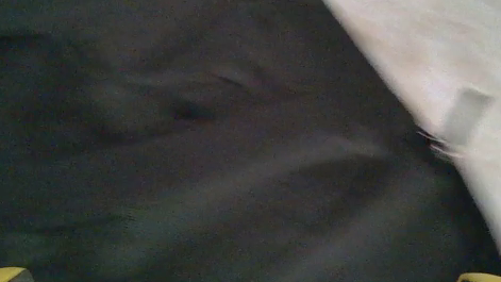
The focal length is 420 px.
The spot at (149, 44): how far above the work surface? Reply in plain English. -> It's 11.1 cm up.
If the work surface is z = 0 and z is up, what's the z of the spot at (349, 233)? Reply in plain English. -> It's 10.3 cm up.
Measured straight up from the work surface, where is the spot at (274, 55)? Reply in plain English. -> Its height is 10.8 cm.
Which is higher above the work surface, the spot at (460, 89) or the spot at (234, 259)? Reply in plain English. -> The spot at (234, 259) is higher.
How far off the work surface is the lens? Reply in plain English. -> It's 31.1 cm up.
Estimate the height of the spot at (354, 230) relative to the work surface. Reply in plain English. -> It's 10.3 cm up.
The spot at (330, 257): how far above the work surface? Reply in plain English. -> Its height is 10.1 cm.
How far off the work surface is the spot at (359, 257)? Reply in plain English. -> It's 10.0 cm up.
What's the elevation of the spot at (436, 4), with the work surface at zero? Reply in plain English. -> It's 0.0 cm up.
